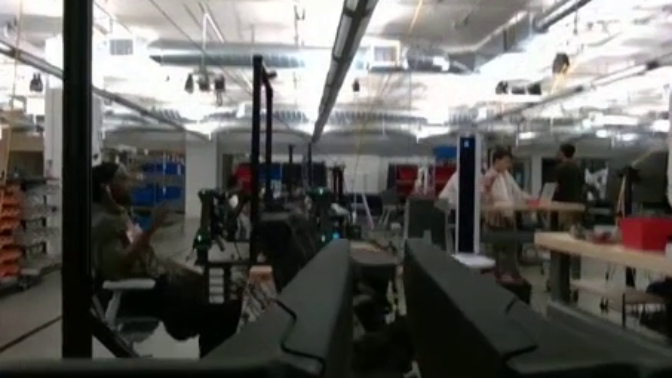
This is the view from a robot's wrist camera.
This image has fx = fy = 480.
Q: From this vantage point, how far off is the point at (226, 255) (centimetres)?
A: ~251 cm
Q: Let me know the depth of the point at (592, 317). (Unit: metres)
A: ~1.95 m
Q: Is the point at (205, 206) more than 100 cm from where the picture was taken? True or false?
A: true
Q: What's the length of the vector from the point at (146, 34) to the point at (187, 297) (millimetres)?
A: ~3673 mm
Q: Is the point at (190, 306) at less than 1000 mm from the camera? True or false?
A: false
